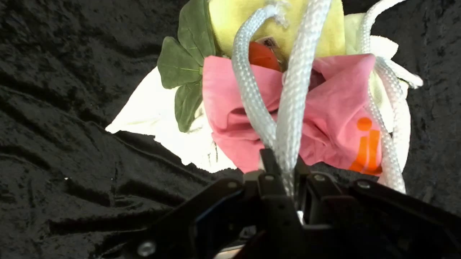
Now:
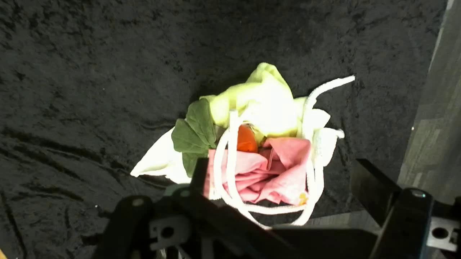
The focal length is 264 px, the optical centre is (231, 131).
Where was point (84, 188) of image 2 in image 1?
[49, 150]
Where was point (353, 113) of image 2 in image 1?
[434, 48]
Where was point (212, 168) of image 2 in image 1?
[207, 100]
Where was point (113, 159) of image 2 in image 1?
[85, 107]
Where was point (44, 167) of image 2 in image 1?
[0, 115]
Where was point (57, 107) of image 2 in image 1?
[12, 25]
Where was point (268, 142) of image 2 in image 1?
hidden
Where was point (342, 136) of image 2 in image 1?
[418, 83]
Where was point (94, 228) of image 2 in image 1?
[65, 210]
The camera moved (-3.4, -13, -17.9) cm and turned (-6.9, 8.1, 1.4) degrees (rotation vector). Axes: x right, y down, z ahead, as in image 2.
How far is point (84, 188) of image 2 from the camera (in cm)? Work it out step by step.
In image 1: (49, 150)
Lens distortion: small
Without the rotation = (49, 150) rotated by (6.9, -8.1, -1.4) degrees = (-12, 124)
Parallax in x = -12 - 84 = -96 px
Pixels from centre = -12 - 231 = -243 px
Depth = (focal length × move right - pixels from centre × move ahead) / parallax = (264 × (-3.4) - (-243) × (-17.9)) / (-96) = (-897.6 - 4349.7) / (-96) = -5247.3 / (-96) = 54.7 cm
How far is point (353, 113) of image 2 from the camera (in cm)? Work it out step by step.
In image 1: (434, 48)
Lens distortion: small
Without the rotation = (434, 48) rotated by (6.9, -8.1, -1.4) degrees = (385, 17)
Parallax in y = 17 - 113 = -96 px
Pixels from centre = 17 - 131 = -114 px
Depth = (focal length × move down - pixels from centre × move ahead) / parallax = (264 × (-13) - (-114) × (-17.9)) / (-96) = (-3432 - 2040.6) / (-96) = -5472.6 / (-96) = 57.0 cm
